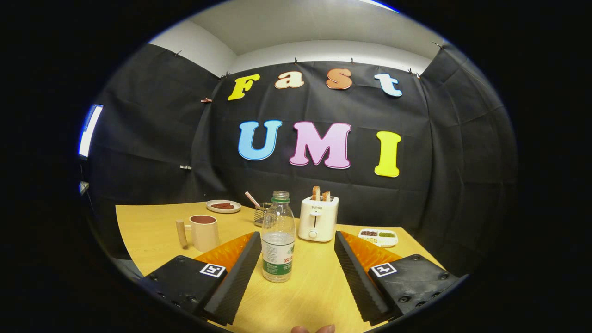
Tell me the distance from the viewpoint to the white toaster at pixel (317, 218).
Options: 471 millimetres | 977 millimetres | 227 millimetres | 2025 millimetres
471 millimetres
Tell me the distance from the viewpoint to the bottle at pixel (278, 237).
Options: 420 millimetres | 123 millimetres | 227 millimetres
227 millimetres
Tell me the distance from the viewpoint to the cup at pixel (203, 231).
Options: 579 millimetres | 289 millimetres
289 millimetres
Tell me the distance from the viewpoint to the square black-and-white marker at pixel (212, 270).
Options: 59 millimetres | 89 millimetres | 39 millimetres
59 millimetres
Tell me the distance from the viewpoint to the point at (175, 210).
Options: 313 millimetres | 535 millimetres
535 millimetres
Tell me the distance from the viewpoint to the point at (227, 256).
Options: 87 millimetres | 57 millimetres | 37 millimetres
87 millimetres
